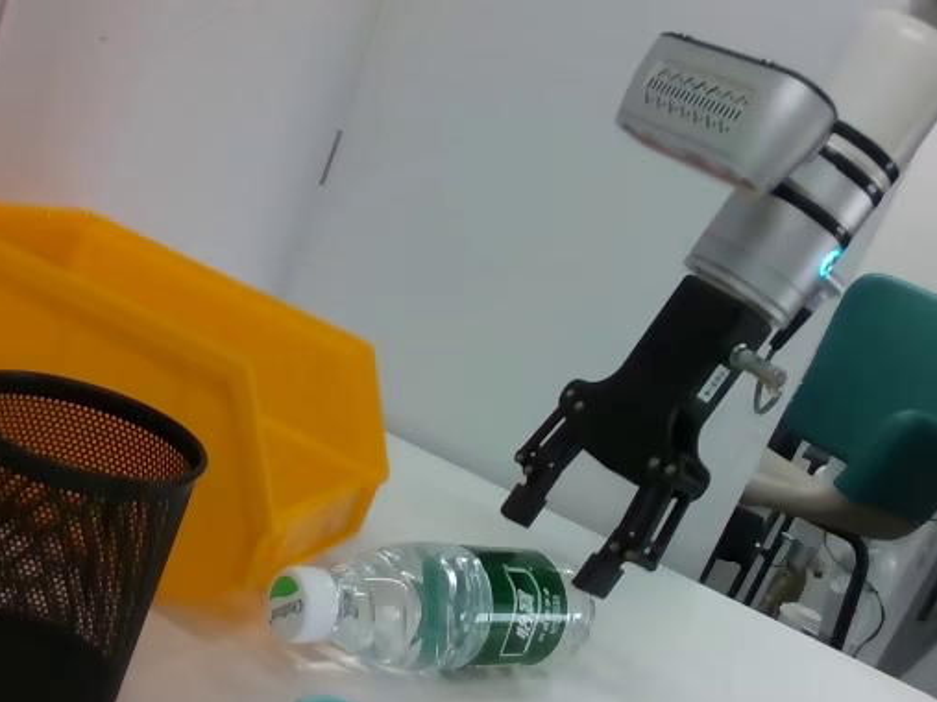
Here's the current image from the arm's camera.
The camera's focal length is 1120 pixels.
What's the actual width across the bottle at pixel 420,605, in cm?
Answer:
5.8 centimetres
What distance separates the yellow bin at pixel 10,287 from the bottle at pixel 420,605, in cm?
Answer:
22.5 centimetres
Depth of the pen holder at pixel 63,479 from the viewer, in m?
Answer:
0.340 metres
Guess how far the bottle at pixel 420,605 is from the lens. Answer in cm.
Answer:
50.9 centimetres
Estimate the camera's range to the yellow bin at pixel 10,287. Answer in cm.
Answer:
48.6 centimetres
